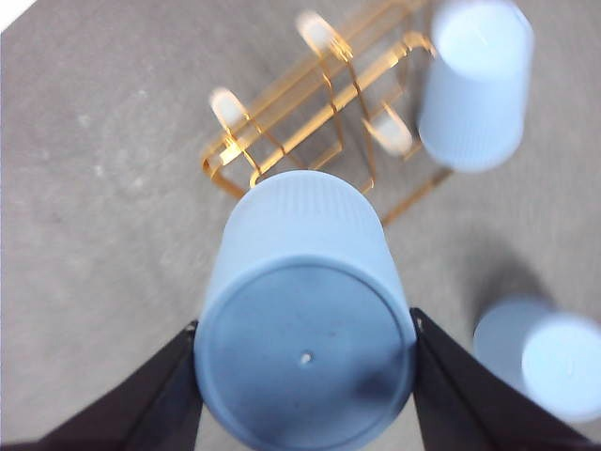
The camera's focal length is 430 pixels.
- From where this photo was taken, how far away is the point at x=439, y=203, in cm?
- About 40.8 centimetres from the camera.
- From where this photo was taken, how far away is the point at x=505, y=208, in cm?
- About 39.4 centimetres from the camera.
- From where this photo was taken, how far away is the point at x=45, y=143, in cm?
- About 52.8 centimetres from the camera.
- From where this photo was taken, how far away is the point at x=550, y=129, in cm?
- About 39.8 centimetres from the camera.
